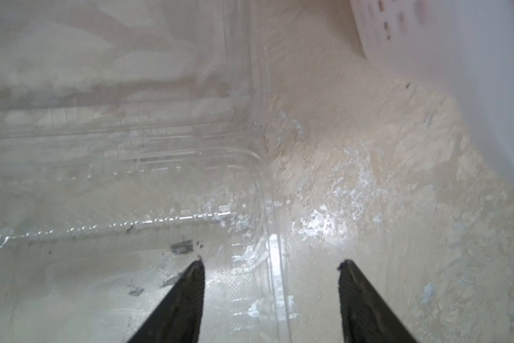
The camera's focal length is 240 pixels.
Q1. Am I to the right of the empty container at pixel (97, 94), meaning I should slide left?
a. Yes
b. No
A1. a

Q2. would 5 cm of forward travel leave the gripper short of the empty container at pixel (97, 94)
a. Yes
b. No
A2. a

